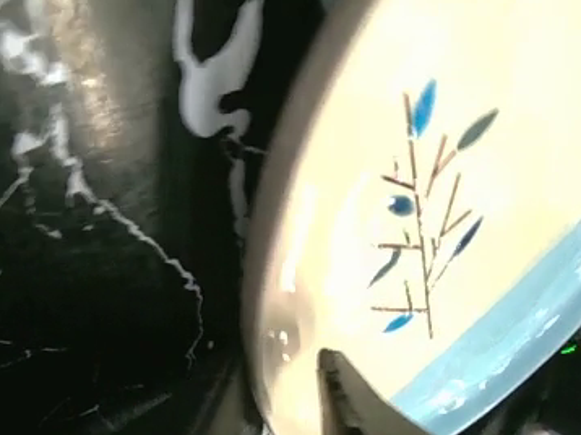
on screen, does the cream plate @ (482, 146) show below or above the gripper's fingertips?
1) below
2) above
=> 2
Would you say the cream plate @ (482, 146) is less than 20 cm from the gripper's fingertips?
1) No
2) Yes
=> 2
